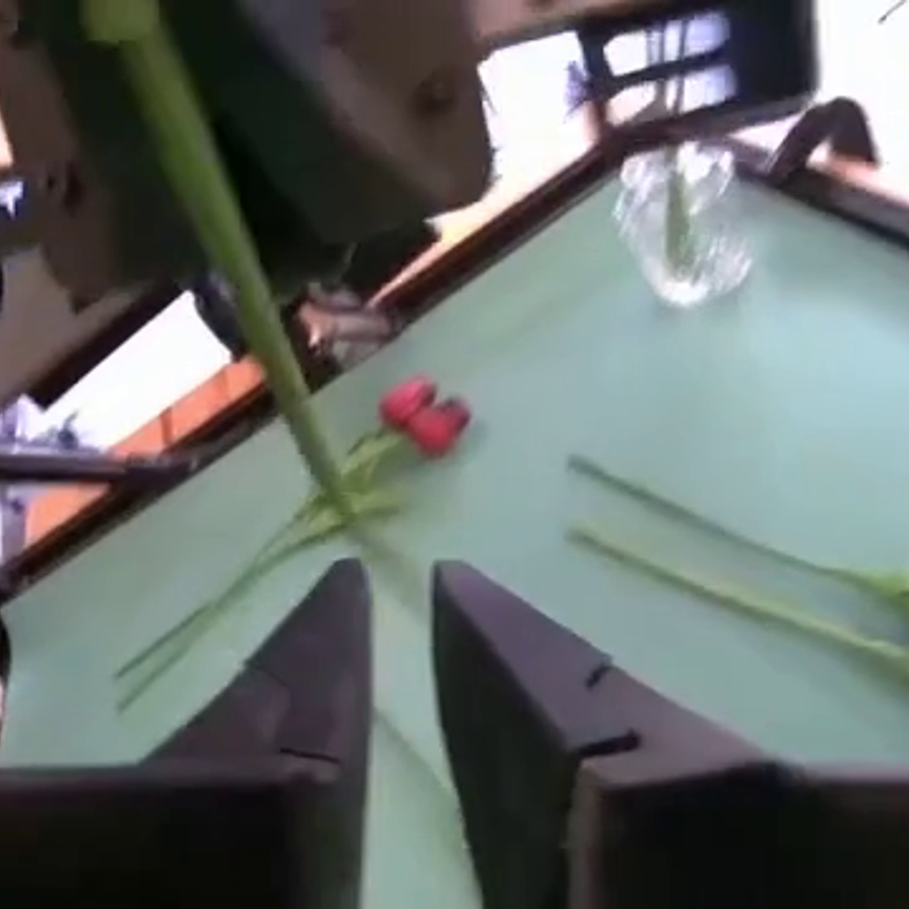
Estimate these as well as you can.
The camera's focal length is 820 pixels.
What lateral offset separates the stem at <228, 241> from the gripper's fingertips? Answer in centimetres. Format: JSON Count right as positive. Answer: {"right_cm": -2.7}
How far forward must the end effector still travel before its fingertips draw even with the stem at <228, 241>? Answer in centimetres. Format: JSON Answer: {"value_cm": 2.8}
